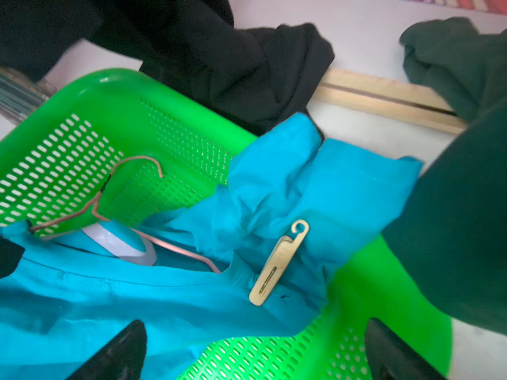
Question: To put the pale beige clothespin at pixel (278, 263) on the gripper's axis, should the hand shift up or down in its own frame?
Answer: down

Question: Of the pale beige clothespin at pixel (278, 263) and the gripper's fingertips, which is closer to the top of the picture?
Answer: the pale beige clothespin at pixel (278, 263)

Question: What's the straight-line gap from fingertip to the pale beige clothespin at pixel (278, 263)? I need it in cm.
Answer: 8.8

